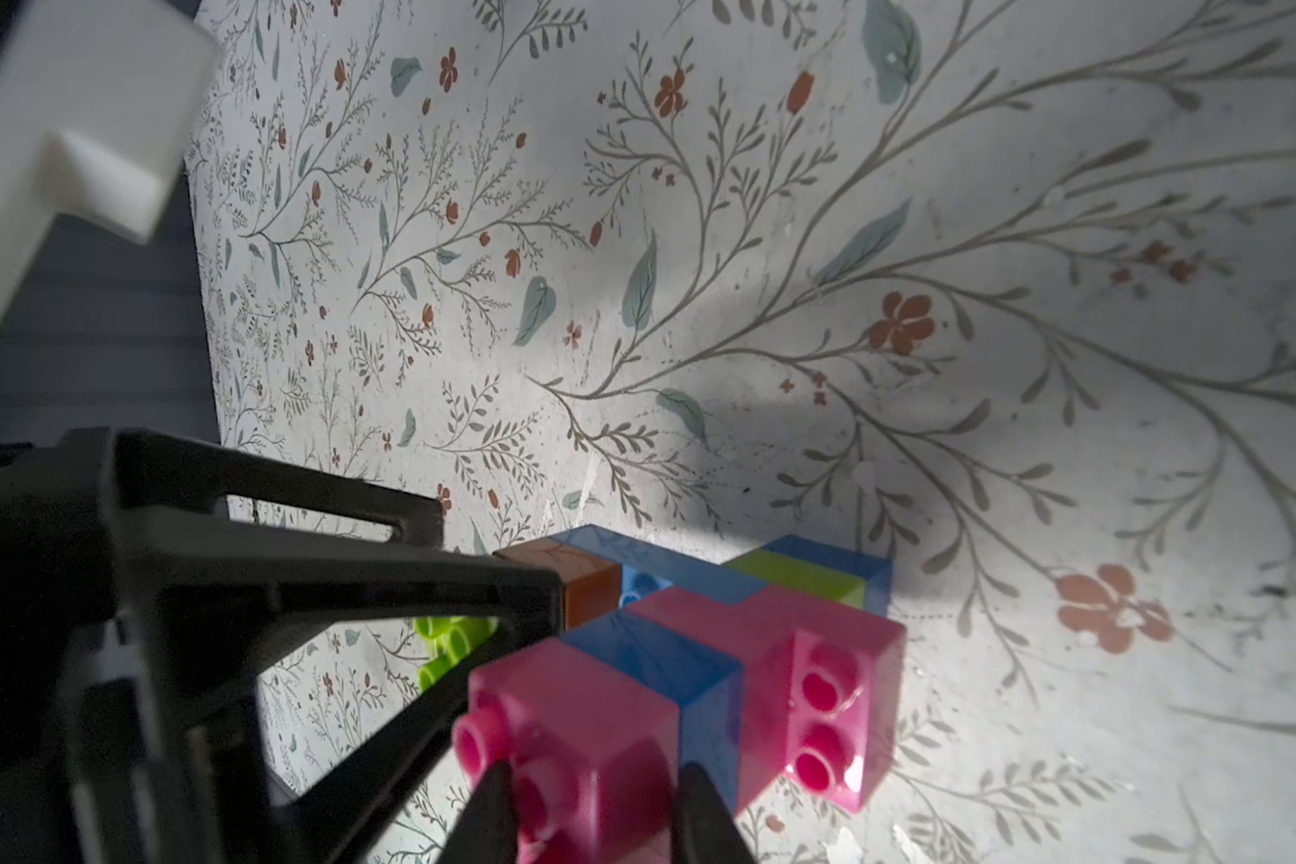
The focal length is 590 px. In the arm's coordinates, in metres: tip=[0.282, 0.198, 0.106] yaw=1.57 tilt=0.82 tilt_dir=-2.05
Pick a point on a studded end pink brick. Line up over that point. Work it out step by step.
Studded end pink brick: pixel (570, 707)
Where the gripper would land: (608, 793)
Gap right in the picture ≈ -0.004 m
Gap up in the picture ≈ 0.015 m
Picture right, in the arm's axes = (cos(yaw), sin(yaw)) = (cos(1.57), sin(1.57)) = (0.001, 1.000)
Picture up, in the arm's axes = (-sin(yaw), cos(yaw)) = (-1.000, 0.001)
Move = gap right × picture right + gap up × picture up = -0.004 × (0.001, 1.000) + 0.015 × (-1.000, 0.001) = (-0.015, -0.004) m
New position = tip + move = (0.282, 0.198) + (-0.015, -0.004) = (0.267, 0.194) m
Distance to move = √((-0.015)² + (-0.004)²) = 0.016 m
Lined up to begin with (within 0.02 m)? 0.016 < 0.02, so yes
